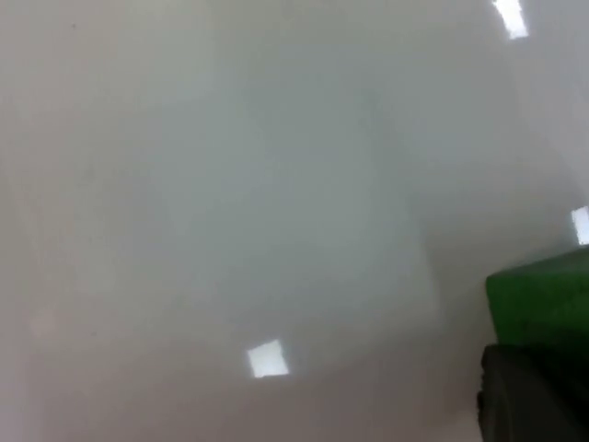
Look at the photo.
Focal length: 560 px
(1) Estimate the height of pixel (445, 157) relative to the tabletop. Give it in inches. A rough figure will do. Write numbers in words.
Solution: Zero inches
